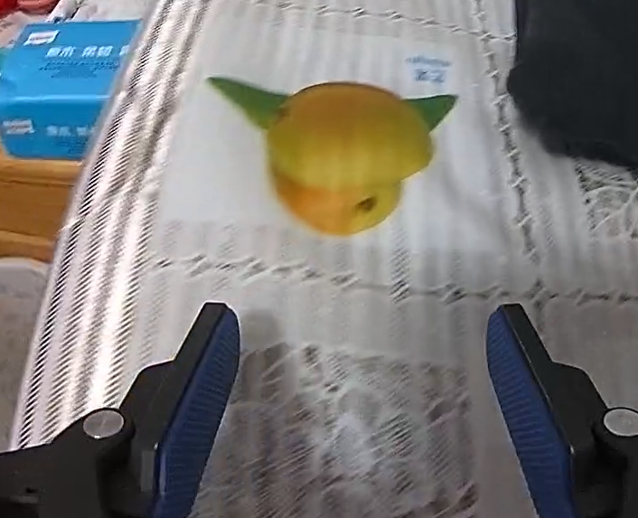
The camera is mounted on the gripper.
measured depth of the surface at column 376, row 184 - 163 mm
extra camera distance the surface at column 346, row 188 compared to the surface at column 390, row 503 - 39 mm
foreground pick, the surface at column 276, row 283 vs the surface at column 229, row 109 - the surface at column 276, row 283
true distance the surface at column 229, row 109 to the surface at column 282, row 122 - 18 mm
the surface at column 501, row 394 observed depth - 105 mm
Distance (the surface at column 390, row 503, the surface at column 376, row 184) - 90 mm
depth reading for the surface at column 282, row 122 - 171 mm
